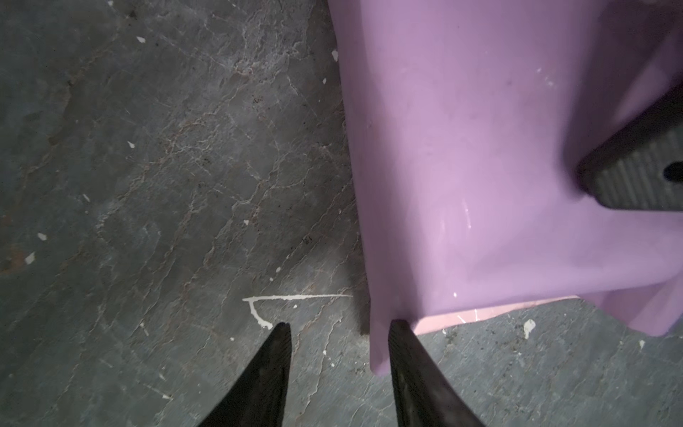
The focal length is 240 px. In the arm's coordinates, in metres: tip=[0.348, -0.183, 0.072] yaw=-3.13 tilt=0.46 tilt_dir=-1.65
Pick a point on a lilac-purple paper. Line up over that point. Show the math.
Lilac-purple paper: pixel (487, 89)
Where the gripper would land: (334, 285)
Offset right in the picture ≈ 0.047 m
Offset up in the picture ≈ 0.084 m
Picture right, in the arm's axes = (cos(yaw), sin(yaw)) = (cos(-3.13), sin(-3.13)) = (-1.000, -0.012)
Picture up, in the arm's axes = (-sin(yaw), cos(yaw)) = (0.012, -1.000)
Move = offset right · picture right + offset up · picture up = 0.047 · (-1.000, -0.012) + 0.084 · (0.012, -1.000) = (-0.046, -0.085) m
New position = tip + move = (0.348, -0.183) + (-0.046, -0.085) = (0.302, -0.268) m
Length of the move = √((-0.046)² + (-0.085)²) = 0.097 m
Already lined up (within 0.02 m)? 0.097 ≥ 0.02, so no
